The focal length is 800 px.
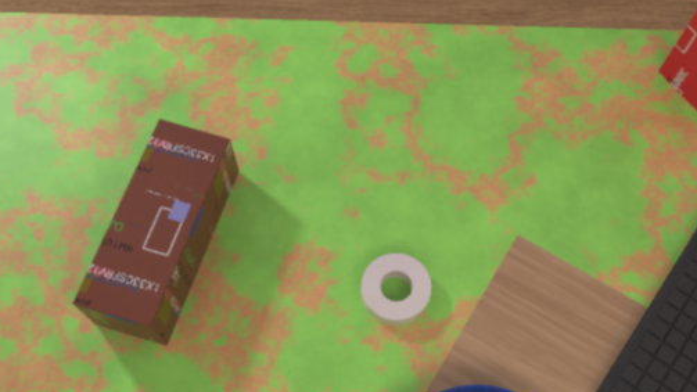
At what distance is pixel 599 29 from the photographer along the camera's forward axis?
0.928 meters

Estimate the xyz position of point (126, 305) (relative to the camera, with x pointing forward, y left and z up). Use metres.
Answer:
(0.715, 0.195, -0.097)

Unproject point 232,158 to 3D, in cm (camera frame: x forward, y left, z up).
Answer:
(81.0, 11.6, 3.7)

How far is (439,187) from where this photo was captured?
84.2cm

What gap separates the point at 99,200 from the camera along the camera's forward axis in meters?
0.835

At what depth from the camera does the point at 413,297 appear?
2.532 feet

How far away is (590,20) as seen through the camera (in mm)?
1782

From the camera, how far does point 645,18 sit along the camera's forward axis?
1785 mm

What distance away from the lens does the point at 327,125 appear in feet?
2.864

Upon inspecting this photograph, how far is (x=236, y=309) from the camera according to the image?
2.581ft

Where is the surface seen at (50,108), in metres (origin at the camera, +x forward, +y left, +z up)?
(0.880, 0.315, 0.092)

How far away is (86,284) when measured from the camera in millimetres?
723
